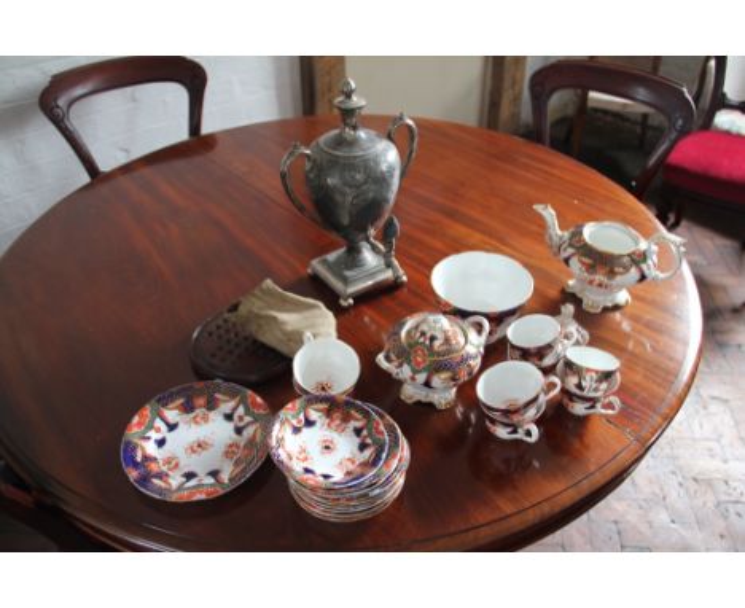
Input: For the imari patterned plate at pixel column 196, row 441, is its width over 0.44 feet? Return a boolean.
Output: True
